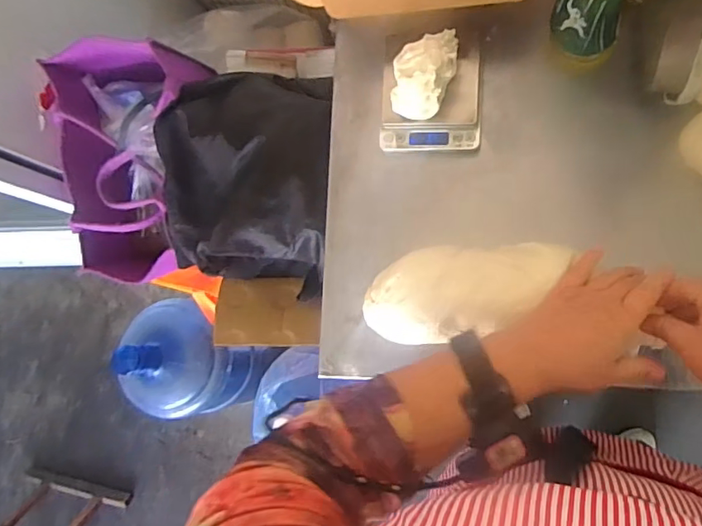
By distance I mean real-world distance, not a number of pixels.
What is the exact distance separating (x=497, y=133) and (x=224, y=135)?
346 mm

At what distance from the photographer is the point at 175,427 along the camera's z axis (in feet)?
4.86

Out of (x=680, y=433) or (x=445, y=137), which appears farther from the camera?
(x=680, y=433)

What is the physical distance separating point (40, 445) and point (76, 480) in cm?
13.2

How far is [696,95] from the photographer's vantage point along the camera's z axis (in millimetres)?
443

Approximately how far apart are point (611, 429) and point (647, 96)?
922 millimetres

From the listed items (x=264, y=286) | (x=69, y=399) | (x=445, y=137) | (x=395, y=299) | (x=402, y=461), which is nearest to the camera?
(x=402, y=461)

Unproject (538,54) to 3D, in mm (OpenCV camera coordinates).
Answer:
(202, -222, 538)

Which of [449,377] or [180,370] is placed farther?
[180,370]

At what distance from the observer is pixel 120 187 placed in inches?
34.46

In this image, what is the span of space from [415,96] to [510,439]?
0.33m

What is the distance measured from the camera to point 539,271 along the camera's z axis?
431 millimetres

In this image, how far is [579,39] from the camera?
1.549 ft

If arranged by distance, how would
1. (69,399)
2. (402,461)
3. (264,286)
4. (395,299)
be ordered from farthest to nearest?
1. (69,399)
2. (264,286)
3. (395,299)
4. (402,461)

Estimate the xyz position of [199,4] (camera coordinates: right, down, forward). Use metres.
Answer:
(-0.317, -0.568, 1.253)

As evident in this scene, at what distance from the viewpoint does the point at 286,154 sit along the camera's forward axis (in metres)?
0.62

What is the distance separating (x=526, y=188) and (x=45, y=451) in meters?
1.51

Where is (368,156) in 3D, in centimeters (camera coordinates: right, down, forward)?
(2.4, -11.2, 56.5)

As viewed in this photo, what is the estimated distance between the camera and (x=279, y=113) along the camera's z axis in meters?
0.68

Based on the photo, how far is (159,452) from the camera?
1.48m

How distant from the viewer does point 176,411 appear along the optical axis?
3.604 ft

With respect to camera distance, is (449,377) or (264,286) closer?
(449,377)

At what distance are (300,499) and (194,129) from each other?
1.758 ft
